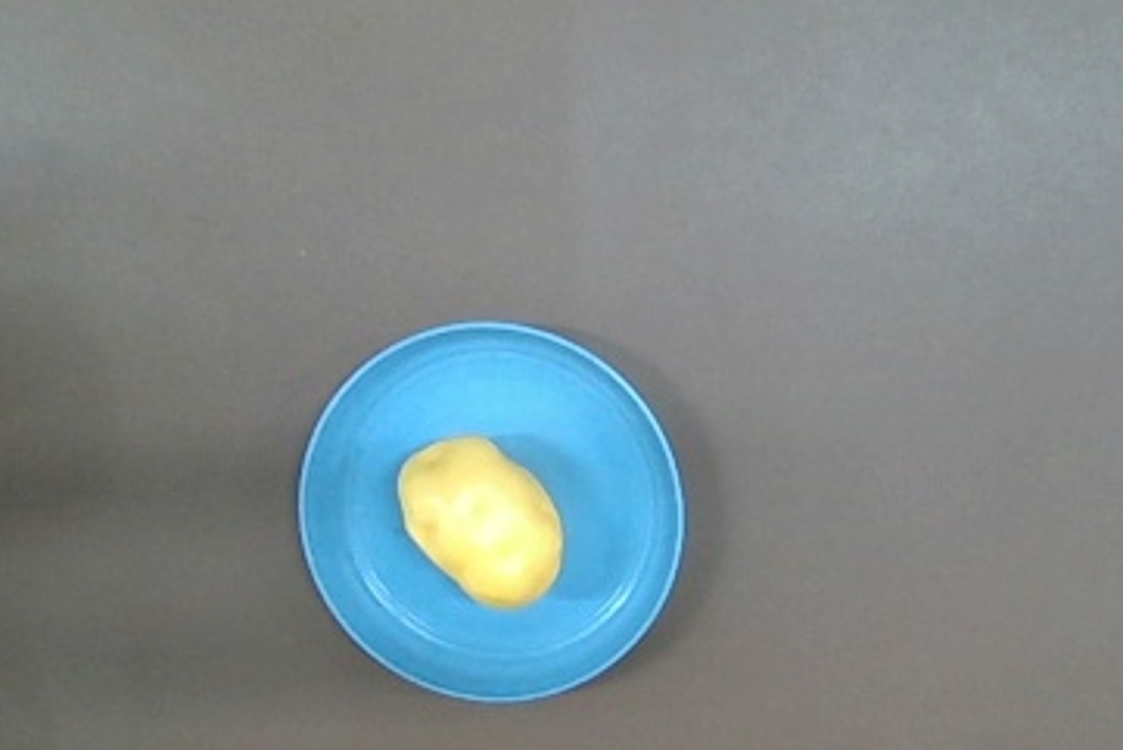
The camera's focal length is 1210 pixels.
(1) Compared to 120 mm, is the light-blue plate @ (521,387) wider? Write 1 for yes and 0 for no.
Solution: 1
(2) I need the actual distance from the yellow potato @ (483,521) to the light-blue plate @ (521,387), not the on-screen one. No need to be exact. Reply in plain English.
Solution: The distance from the yellow potato @ (483,521) to the light-blue plate @ (521,387) is 80 mm.
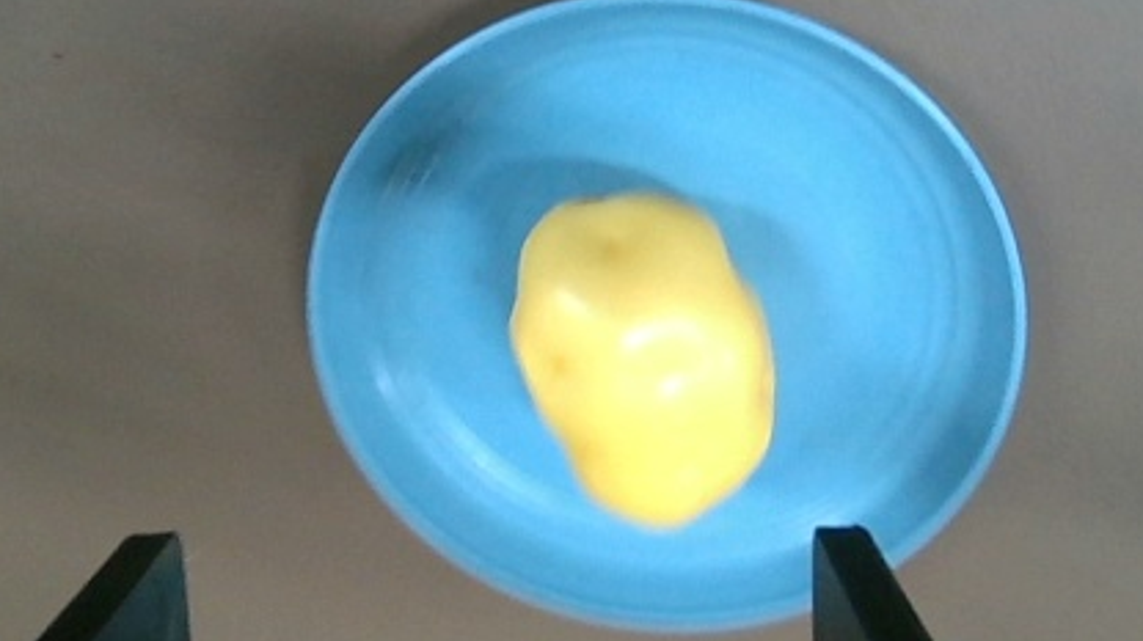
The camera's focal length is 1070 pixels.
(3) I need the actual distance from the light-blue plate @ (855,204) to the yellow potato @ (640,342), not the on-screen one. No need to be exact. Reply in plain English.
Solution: The distance from the light-blue plate @ (855,204) to the yellow potato @ (640,342) is 78 mm.
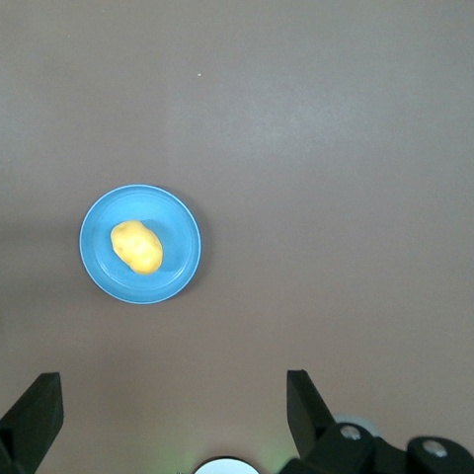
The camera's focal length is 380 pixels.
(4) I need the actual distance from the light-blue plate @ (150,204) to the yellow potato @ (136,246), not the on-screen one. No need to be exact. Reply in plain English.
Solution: The distance from the light-blue plate @ (150,204) to the yellow potato @ (136,246) is 80 mm.
